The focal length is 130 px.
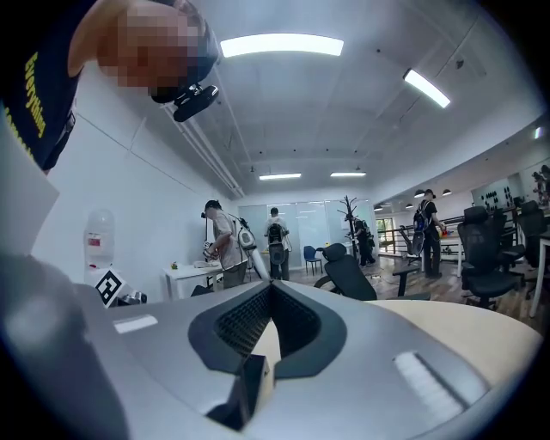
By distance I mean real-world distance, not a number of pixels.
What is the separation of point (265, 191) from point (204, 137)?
10.535 feet

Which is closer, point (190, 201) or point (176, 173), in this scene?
point (176, 173)

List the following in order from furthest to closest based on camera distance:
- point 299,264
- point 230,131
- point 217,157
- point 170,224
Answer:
point 299,264, point 230,131, point 217,157, point 170,224

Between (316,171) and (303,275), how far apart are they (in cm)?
381.5

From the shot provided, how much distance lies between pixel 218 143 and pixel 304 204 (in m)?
3.464

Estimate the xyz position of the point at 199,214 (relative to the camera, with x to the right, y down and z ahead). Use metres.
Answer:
(-1.714, -0.081, 2.726)

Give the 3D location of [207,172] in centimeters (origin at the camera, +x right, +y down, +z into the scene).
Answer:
(-182.4, -123.7, 318.5)

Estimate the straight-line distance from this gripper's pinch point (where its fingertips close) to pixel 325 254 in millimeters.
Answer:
975

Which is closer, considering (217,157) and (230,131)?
(217,157)

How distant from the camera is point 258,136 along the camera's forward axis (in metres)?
3.123

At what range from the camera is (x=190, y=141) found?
5.901ft

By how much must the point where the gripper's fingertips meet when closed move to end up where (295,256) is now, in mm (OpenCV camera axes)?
(716, 1306, 4342)

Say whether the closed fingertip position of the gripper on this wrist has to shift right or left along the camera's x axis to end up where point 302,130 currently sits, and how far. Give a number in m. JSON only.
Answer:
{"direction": "right", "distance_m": 0.712}

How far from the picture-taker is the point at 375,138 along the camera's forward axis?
9.921ft

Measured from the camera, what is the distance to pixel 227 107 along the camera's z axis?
2160 mm

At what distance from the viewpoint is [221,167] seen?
2730 mm

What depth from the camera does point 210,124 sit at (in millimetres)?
2406

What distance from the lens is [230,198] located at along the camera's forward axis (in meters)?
4.833

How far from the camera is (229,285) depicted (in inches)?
55.85

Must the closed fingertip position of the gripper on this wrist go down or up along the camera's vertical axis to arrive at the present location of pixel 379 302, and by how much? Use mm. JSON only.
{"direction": "down", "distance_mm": 367}

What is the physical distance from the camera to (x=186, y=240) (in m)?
2.153

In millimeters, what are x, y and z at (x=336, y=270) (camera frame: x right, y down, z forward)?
(462, 394, 888)

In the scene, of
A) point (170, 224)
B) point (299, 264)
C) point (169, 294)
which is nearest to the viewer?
point (169, 294)

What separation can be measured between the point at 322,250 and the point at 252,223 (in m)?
3.938

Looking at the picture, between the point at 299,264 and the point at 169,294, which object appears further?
the point at 299,264

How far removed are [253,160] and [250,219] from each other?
2101mm

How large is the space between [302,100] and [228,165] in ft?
9.889
